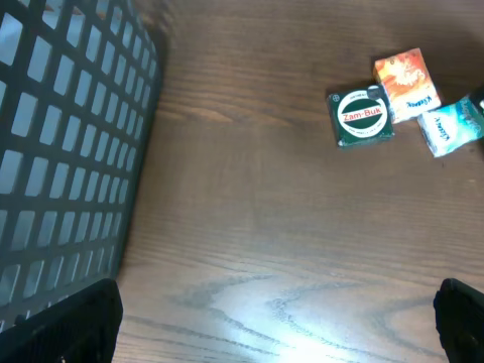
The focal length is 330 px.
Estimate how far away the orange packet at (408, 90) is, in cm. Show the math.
Physical size ~ 7.5 cm
Edges: (394, 56), (418, 115)
Size in the image = sqrt((418 - 394)**2 + (115 - 56)**2) = 64 px
Distance = focal length * physical size / size in the image = 330 * 7.5 / 64 = 38.7 cm
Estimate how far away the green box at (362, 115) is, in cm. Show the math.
Physical size ~ 6.6 cm
Edges: (331, 122), (389, 111)
Size in the image = sqrt((389 - 331)**2 + (122 - 111)**2) = 59 px
Distance = focal length * physical size / size in the image = 330 * 6.6 / 59 = 36.9 cm
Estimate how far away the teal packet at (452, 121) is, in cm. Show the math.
Physical size ~ 4.5 cm
Edges: (445, 106), (462, 144)
Size in the image = sqrt((462 - 445)**2 + (144 - 106)**2) = 42 px
Distance = focal length * physical size / size in the image = 330 * 4.5 / 42 = 35.4 cm
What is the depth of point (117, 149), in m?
0.318
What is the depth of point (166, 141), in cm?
40.8
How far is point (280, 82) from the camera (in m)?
0.408
